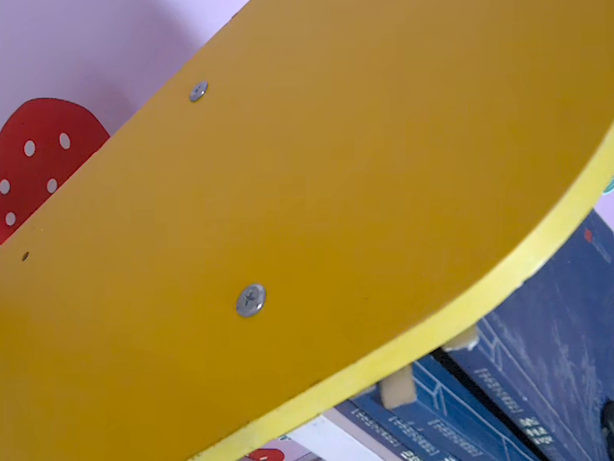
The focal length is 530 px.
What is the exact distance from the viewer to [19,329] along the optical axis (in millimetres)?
235

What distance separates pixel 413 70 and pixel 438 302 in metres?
0.08

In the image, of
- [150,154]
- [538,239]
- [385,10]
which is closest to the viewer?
[538,239]

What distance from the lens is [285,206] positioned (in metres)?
0.17

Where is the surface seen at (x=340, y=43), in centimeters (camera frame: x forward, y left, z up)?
(20.4, -1.0, 6.2)

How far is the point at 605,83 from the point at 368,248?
61 mm

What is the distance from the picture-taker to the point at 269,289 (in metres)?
0.16

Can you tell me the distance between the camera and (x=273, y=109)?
0.21 m

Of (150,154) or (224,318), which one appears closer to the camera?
(224,318)

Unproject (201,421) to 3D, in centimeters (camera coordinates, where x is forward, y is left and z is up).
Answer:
(14.4, 3.1, -5.2)

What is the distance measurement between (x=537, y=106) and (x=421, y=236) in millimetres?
39

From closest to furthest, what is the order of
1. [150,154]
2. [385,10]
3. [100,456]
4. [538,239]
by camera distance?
[538,239], [100,456], [385,10], [150,154]

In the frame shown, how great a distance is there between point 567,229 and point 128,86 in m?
0.41

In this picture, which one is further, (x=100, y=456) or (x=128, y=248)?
(x=128, y=248)

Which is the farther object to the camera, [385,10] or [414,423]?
[385,10]

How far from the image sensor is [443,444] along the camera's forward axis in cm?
17.1

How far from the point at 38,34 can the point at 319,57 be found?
0.991 feet

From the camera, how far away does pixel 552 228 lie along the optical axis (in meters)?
0.13

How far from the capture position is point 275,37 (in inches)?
9.27

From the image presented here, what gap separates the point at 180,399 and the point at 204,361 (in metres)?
0.01

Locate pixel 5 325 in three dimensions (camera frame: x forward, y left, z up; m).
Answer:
(0.245, 0.156, -0.046)

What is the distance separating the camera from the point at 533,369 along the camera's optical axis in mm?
196

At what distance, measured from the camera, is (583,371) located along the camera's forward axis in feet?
0.80
